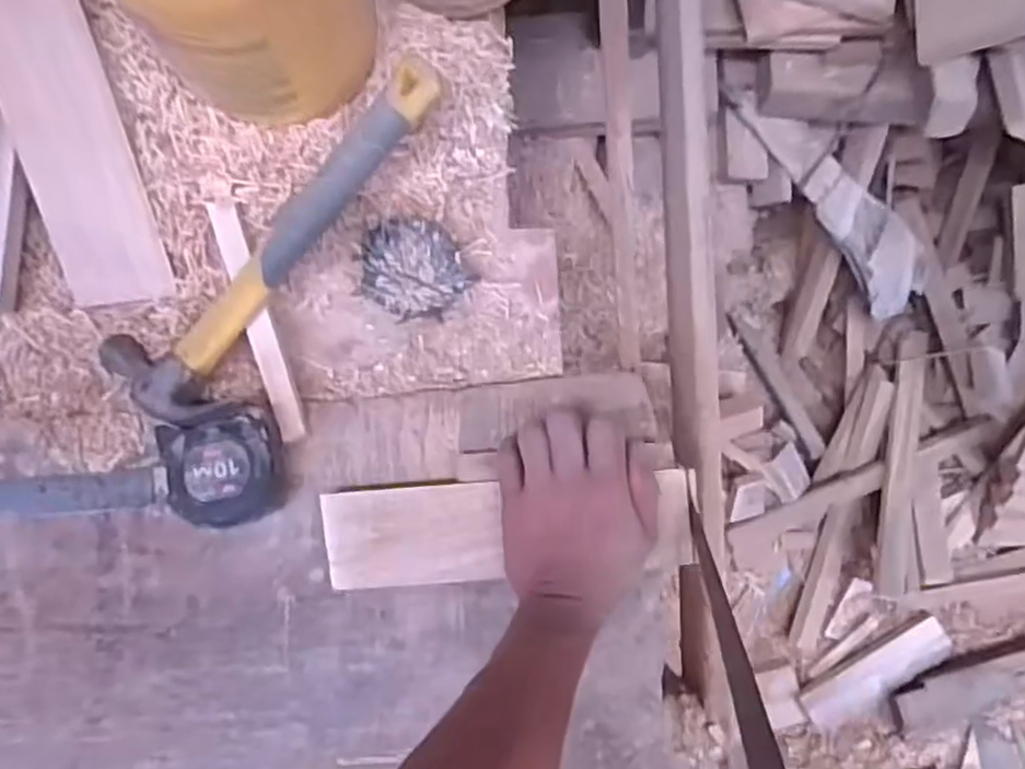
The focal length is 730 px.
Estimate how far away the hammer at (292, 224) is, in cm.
54.7
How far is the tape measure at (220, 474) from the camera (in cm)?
54.5
